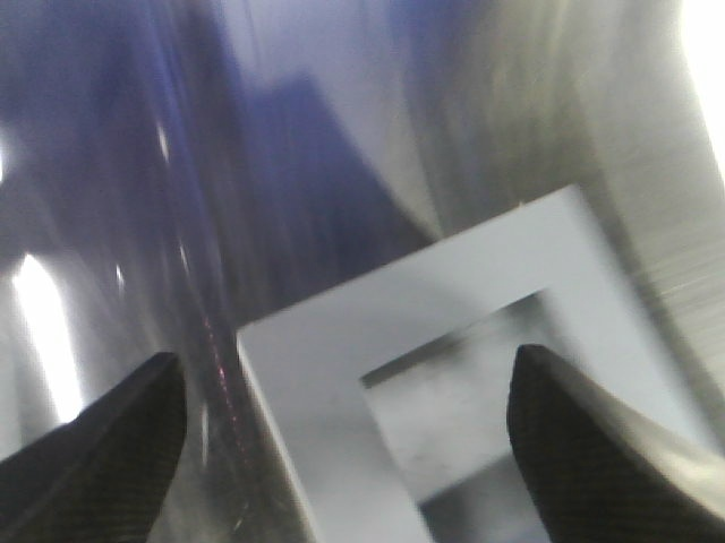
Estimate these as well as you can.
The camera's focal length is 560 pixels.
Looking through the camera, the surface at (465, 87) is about 0.232 metres away.
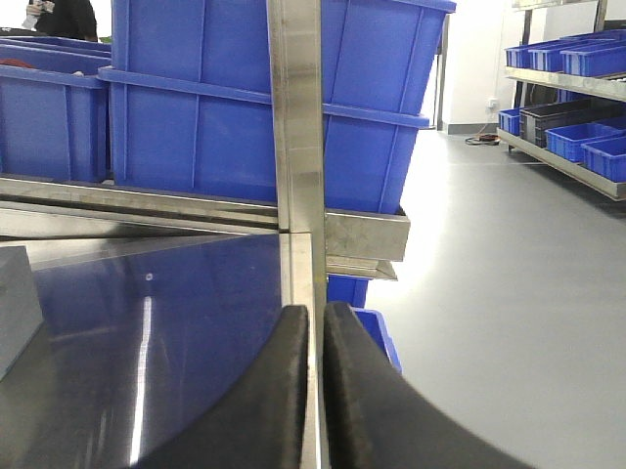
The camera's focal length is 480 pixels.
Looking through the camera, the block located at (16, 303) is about 0.414 metres away.
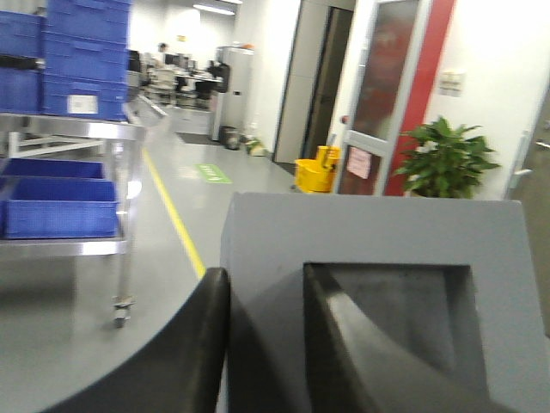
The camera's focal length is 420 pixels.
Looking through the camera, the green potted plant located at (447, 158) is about 2.645 metres away.
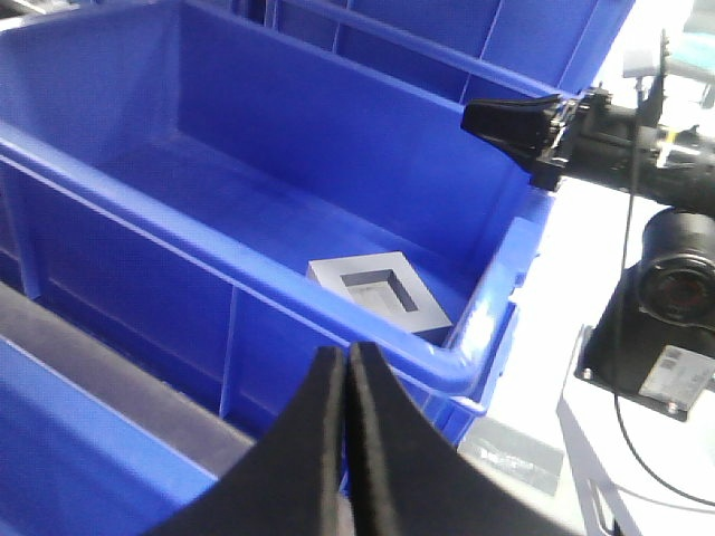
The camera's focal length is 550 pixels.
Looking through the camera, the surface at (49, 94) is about 0.529 metres away.
